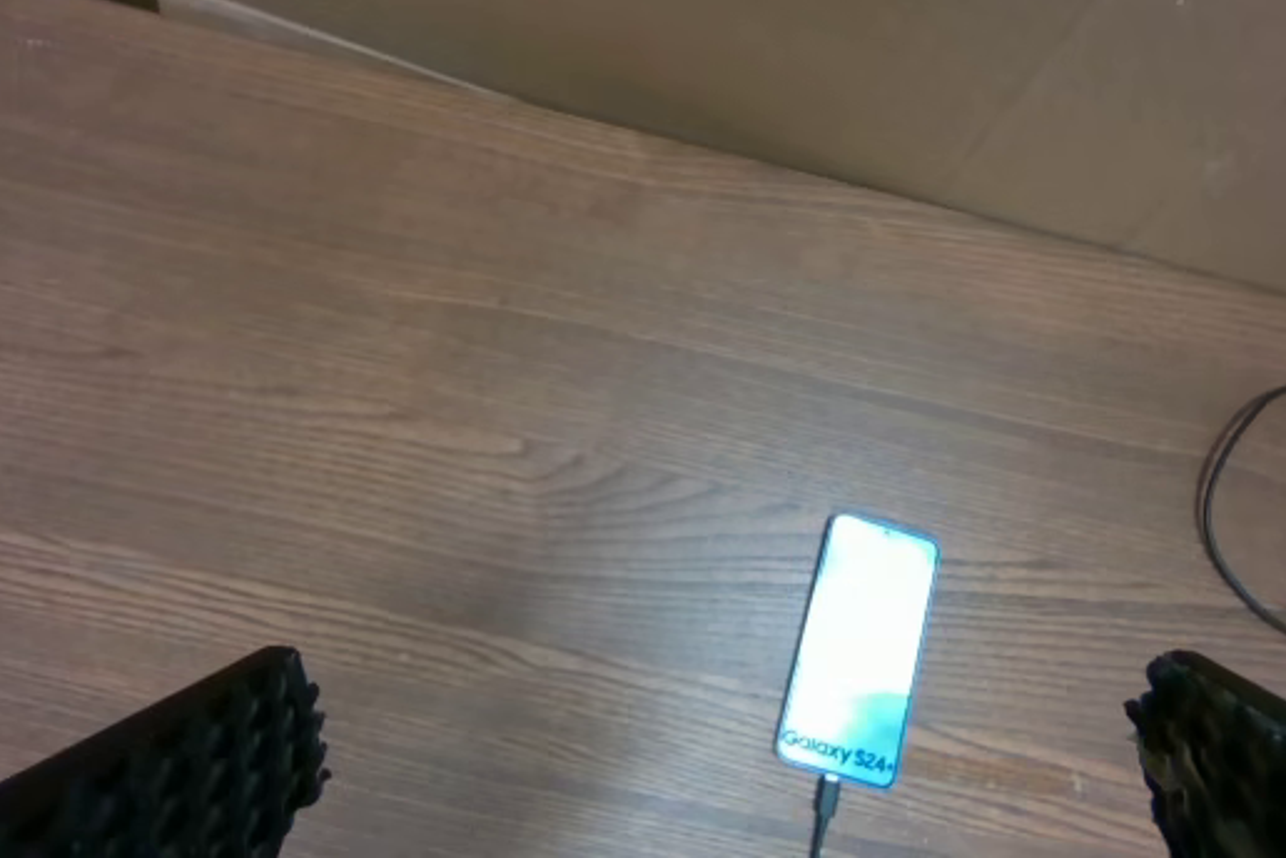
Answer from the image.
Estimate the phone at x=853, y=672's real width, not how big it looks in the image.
roughly 7.6 cm

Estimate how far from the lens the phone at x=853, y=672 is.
roughly 50.5 cm

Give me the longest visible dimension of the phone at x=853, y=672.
roughly 15.7 cm

